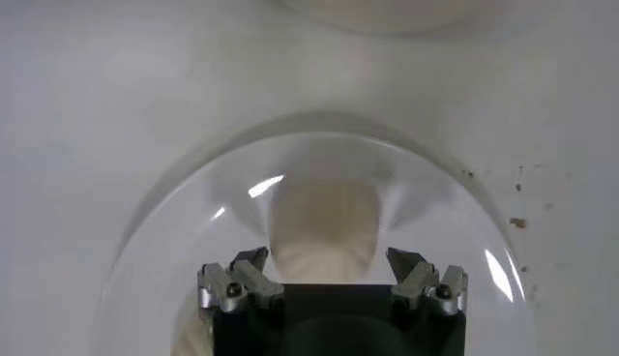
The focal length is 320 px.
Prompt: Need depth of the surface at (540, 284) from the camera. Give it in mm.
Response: Approximately 261mm.

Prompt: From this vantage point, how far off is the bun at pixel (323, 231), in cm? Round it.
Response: Approximately 25cm.

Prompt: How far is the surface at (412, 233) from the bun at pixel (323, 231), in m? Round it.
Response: Approximately 0.07m.

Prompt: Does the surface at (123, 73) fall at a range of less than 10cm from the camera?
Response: No.

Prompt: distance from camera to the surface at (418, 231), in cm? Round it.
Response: Approximately 25cm.

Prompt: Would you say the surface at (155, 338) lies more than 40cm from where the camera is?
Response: No.

